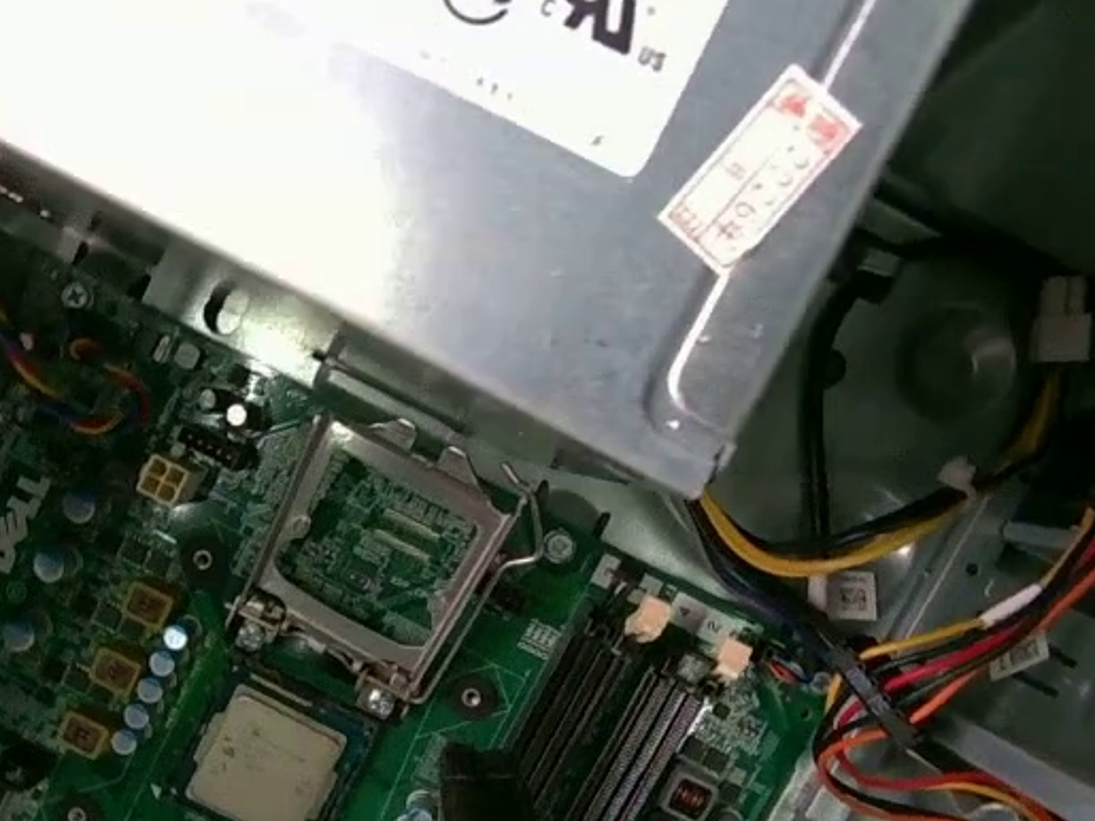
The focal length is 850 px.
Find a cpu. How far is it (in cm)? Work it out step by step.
Location: (262, 758)
Endpoints: (204, 737), (326, 798)
Apparent size = √((326 − 204)² + (798 − 737)²) = 136 px
Real size ≈ 3.4 cm
Distance = focal length × real size / apparent size = 850 × 3.4 / 136 = 21.2 cm
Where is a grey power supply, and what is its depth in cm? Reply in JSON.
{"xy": [470, 226], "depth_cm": 6.3}
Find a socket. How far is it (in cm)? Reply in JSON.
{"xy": [375, 547], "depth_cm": 20.8}
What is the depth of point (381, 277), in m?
0.06
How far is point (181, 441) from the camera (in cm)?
19.6
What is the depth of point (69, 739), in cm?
20.9
